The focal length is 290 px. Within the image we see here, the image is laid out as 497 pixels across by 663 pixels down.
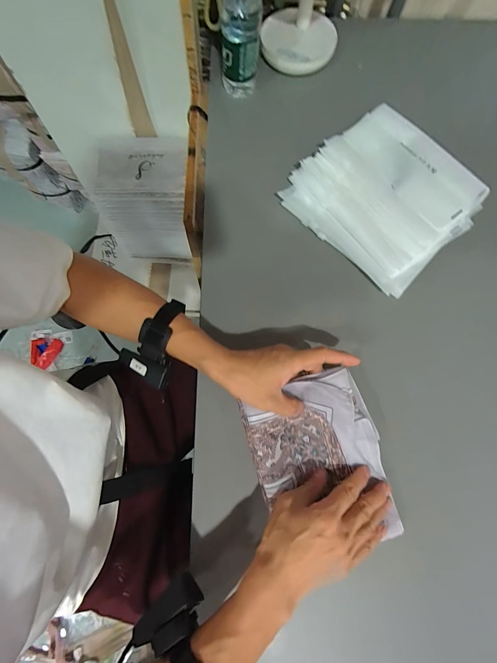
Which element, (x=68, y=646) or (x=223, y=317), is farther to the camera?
(x=68, y=646)

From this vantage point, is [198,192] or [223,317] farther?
[198,192]

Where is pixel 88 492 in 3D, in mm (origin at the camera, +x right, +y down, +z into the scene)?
(-200, 201, 348)

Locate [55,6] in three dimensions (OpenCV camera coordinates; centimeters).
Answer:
(-29.2, -48.8, 46.0)

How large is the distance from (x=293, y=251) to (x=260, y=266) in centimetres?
5.5

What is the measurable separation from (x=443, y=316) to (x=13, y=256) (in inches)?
21.55

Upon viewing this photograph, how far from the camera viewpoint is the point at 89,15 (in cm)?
45.7

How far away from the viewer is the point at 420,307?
17.78 inches

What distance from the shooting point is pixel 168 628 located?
0.257m

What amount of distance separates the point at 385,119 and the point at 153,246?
1.843 ft

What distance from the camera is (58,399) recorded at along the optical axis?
0.300 m

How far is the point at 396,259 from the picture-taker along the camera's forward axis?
0.454 meters

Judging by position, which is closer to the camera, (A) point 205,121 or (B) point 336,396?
(B) point 336,396

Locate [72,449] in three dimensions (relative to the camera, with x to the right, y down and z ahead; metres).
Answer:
(-0.208, 0.140, 0.331)

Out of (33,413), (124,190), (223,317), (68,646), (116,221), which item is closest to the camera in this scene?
(33,413)

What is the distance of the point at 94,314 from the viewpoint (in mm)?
334

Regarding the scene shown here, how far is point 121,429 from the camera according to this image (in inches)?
18.20

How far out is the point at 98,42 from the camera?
1.670 feet

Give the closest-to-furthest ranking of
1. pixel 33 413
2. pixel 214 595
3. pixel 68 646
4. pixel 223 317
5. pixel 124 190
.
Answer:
pixel 33 413 → pixel 214 595 → pixel 223 317 → pixel 124 190 → pixel 68 646

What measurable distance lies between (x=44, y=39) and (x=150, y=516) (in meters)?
0.827

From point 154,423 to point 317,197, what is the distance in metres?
0.444

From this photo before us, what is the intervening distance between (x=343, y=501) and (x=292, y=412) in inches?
4.17

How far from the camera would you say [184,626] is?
25.7 centimetres
